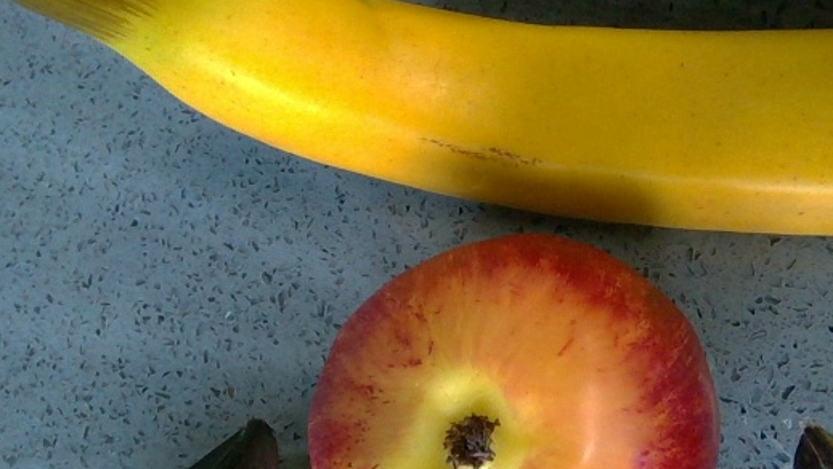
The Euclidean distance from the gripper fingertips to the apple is 1.4cm.
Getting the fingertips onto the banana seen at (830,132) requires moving 5.2cm right, 4.2cm up and 3.1cm forward.
